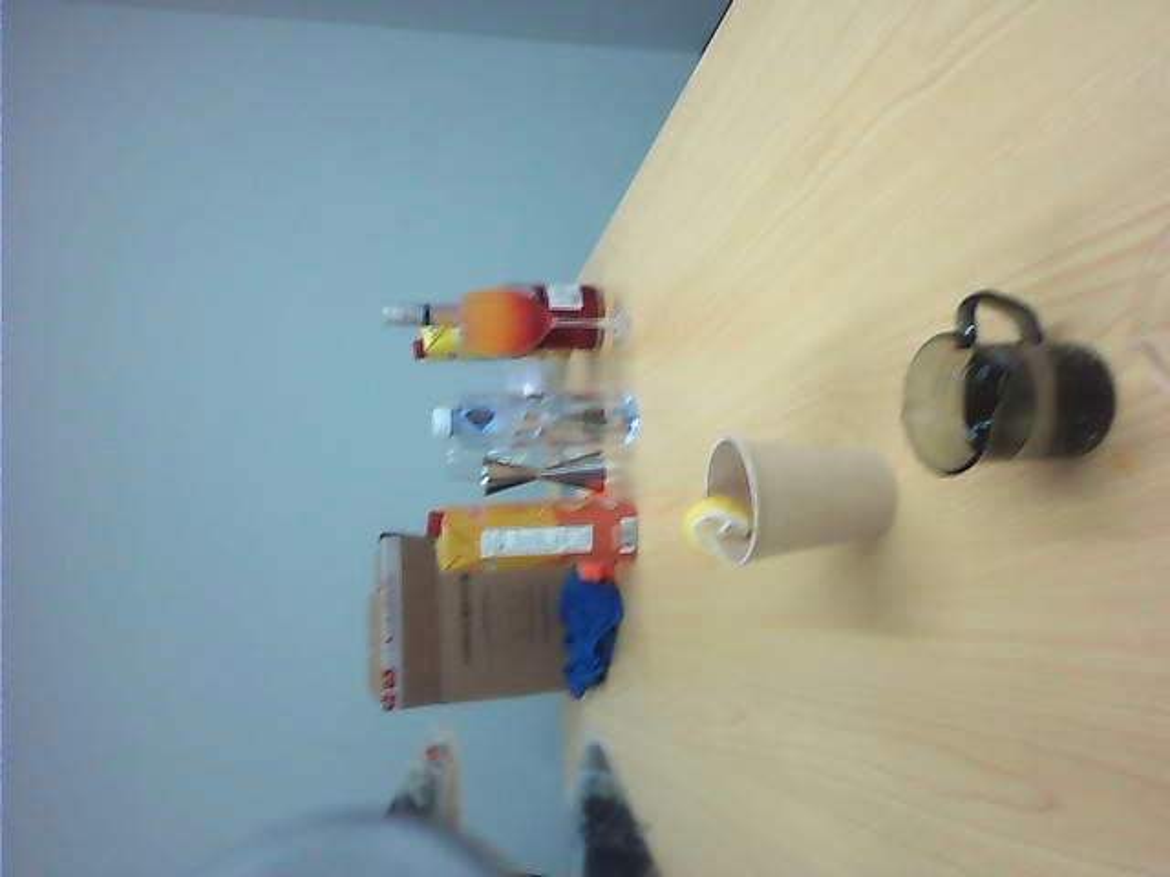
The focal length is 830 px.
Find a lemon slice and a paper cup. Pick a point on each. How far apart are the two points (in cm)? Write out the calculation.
Lemon slice: at (717, 519), depth ≈ 50.5 cm
Paper cup: at (810, 497), depth ≈ 46.3 cm
Difference across the image ≈ 4.9 cm
Depth difference = 50.5 − 46.3 = 4.2 cm
Distance = √(difference across the image² + depth difference²) = √(4.9² + 4.2²) = 6.5 cm
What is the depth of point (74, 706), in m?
1.681
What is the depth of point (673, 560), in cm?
86.9
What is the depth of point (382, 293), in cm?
213.7
